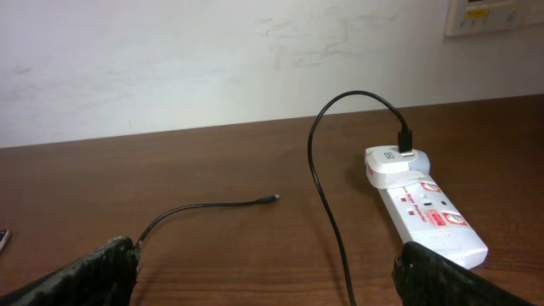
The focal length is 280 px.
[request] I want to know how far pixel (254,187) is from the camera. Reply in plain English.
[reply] 0.416 m, roughly.
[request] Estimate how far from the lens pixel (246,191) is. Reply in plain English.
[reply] The camera is 0.410 m from pixel (246,191).
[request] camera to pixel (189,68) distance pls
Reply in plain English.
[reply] It's about 0.575 m away.
